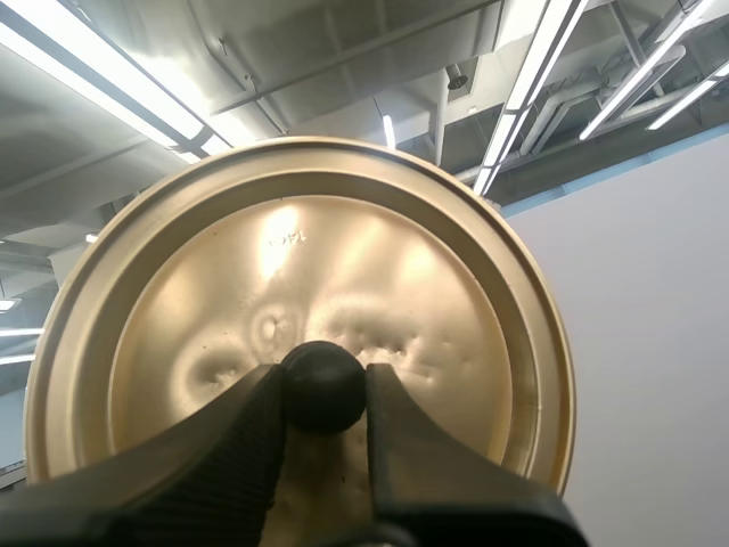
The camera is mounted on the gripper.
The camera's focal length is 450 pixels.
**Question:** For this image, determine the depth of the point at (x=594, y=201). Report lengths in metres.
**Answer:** Roughly 0.53 metres.

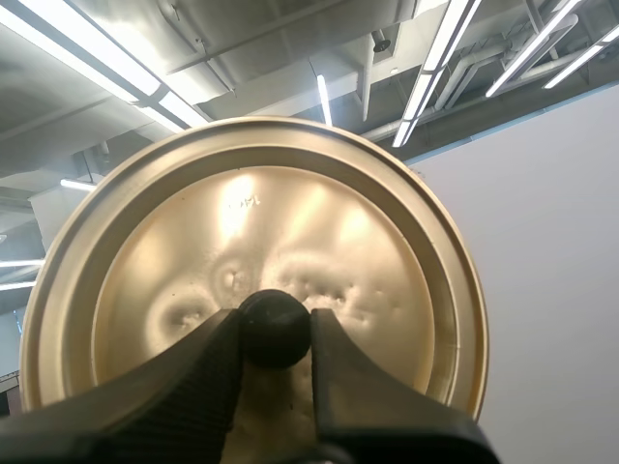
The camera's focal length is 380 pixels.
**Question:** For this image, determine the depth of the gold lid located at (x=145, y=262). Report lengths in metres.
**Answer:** Roughly 0.14 metres.

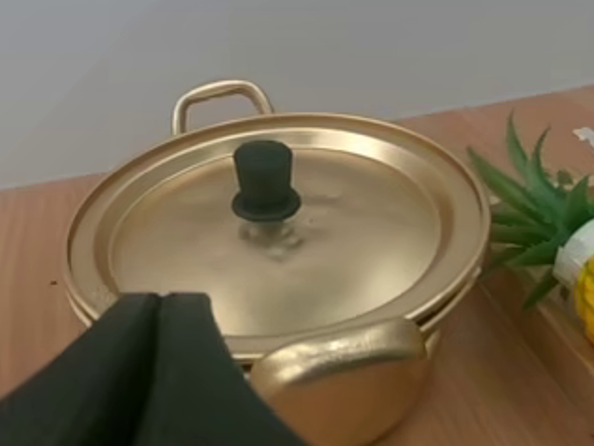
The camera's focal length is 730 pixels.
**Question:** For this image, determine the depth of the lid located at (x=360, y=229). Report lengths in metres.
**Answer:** Roughly 0.28 metres.

